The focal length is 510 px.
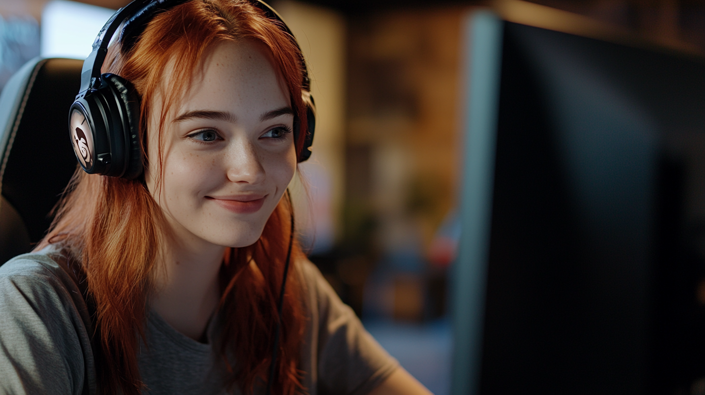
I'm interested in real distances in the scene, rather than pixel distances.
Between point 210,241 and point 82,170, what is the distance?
24cm

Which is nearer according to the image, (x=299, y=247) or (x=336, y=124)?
(x=299, y=247)

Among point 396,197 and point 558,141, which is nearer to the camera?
point 558,141

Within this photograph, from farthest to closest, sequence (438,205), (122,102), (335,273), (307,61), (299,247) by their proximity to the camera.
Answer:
(438,205), (335,273), (299,247), (307,61), (122,102)

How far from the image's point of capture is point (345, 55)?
15.5 ft

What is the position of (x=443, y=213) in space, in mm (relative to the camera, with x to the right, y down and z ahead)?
(766, 133, 4312)

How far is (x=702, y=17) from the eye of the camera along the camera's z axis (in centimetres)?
230

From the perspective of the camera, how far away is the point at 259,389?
751 mm

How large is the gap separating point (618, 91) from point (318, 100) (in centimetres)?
381

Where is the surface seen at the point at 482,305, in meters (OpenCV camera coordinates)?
(0.14, 0.12, 0.57)

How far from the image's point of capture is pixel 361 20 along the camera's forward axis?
183 inches

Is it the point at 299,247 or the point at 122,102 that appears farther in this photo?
the point at 299,247

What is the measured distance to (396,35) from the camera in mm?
4473

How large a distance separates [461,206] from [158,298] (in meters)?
0.42

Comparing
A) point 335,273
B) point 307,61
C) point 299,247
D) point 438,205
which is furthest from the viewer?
point 438,205

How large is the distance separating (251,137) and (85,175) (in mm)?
276

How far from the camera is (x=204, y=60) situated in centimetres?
57

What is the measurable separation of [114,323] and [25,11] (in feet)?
7.79

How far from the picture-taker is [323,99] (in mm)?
4309

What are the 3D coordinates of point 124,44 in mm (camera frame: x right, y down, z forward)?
(-272, -182, 608)

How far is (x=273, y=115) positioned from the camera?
0.60 m

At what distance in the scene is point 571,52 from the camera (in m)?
0.62

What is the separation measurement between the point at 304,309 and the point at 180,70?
437 mm
